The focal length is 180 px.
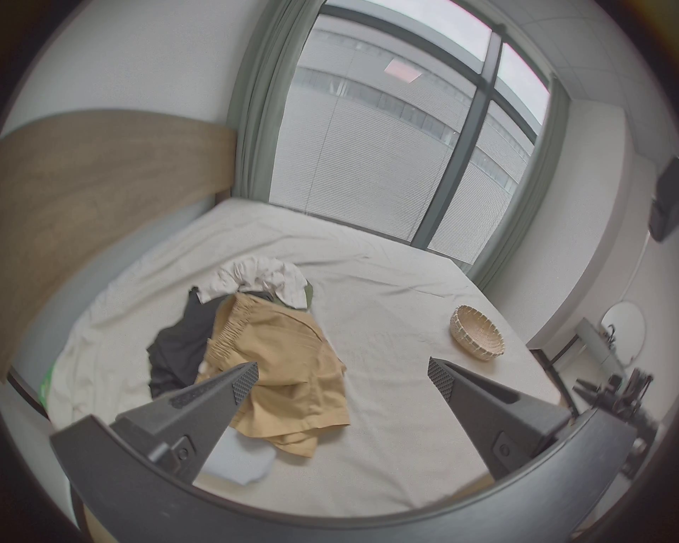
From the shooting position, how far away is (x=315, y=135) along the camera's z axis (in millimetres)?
1091

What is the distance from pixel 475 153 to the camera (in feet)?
3.648

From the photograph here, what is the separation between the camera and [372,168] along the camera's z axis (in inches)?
49.18

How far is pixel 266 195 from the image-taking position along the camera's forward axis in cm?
120.3

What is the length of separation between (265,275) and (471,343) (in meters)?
0.726

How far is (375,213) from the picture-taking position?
1.438m

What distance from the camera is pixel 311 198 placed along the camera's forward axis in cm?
132.2

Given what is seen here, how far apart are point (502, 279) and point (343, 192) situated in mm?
1882

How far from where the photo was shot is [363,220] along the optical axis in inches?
57.37

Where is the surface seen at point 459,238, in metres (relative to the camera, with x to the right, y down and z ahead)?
(1.144, -0.308, 1.525)

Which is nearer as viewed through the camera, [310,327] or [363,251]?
[310,327]

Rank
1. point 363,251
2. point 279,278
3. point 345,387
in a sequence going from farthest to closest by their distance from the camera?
point 363,251, point 279,278, point 345,387

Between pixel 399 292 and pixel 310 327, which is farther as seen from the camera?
pixel 399 292

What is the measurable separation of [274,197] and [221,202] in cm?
39.9

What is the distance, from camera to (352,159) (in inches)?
47.49

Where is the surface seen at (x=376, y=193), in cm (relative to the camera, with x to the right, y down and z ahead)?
(29.7, -60.8, 135.6)

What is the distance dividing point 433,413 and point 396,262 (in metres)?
0.830

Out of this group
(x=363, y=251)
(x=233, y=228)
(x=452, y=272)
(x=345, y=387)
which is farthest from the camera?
(x=452, y=272)

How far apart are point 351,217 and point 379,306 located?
0.953 metres

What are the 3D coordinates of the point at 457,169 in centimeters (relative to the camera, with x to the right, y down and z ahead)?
(95.4, -81.6, 118.7)

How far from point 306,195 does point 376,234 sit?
66.2 cm

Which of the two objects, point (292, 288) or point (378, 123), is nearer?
point (292, 288)

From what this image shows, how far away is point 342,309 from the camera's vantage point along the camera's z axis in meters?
0.595
